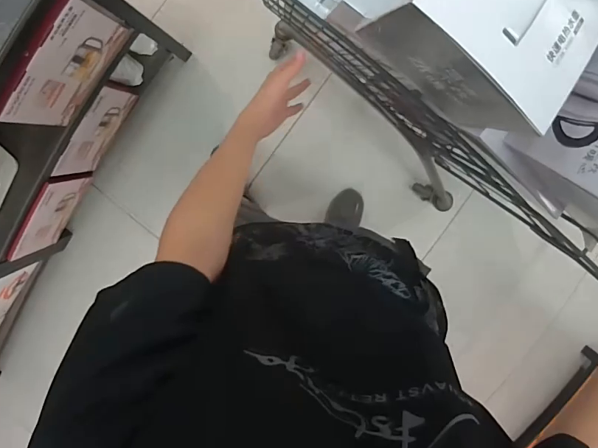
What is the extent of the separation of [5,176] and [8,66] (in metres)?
0.463

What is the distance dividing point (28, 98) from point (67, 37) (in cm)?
14.1

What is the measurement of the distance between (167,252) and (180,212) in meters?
0.052

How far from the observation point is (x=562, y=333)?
161.3 cm

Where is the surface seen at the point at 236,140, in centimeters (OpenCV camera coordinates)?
(-7.7, -10.4, 55.6)

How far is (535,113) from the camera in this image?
37.7 cm

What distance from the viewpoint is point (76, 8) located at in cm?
68.1

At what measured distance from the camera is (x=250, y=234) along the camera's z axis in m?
0.578

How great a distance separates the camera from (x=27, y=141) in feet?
3.197

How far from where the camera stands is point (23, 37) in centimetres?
60.1

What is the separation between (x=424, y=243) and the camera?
1.487m

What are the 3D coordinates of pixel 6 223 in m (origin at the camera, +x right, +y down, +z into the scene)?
(-0.767, 0.021, 1.019)

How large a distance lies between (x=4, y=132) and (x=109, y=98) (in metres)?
0.308

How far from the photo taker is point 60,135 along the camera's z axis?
38.70 inches

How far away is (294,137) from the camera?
4.734ft

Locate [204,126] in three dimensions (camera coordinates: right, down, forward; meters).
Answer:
(-0.308, -0.313, 1.429)
